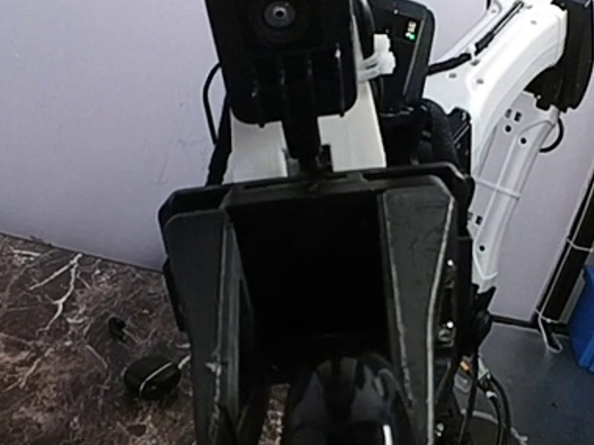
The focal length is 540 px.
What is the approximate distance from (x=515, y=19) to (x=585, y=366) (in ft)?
1.814

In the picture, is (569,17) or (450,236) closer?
(450,236)

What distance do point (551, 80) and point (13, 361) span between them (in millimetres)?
561

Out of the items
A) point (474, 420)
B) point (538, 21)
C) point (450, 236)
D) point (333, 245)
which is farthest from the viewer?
point (474, 420)

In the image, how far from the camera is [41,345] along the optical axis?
0.499 m

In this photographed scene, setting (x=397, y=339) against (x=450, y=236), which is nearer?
(x=397, y=339)

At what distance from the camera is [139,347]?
0.541m

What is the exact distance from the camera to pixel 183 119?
70.7cm

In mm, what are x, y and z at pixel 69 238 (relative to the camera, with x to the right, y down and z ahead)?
(-347, 20, 771)

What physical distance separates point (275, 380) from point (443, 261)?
0.079m

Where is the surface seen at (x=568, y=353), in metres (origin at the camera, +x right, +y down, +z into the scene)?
(0.408, 0.196, 0.722)

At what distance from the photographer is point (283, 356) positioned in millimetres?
173

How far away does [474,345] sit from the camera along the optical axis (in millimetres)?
505

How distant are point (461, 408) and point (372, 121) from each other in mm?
468

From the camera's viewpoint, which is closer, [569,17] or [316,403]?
[316,403]

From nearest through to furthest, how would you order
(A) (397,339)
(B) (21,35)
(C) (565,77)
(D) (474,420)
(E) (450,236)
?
(A) (397,339), (E) (450,236), (C) (565,77), (D) (474,420), (B) (21,35)

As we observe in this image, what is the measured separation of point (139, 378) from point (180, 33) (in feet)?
1.435

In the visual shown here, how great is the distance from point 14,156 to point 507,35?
687 mm

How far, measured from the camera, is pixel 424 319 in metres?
0.117

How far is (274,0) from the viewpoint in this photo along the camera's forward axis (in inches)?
4.90

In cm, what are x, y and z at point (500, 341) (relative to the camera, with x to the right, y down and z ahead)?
(29.3, 17.0, 72.2)

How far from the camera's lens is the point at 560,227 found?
74.0 cm

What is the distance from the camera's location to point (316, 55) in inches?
5.33
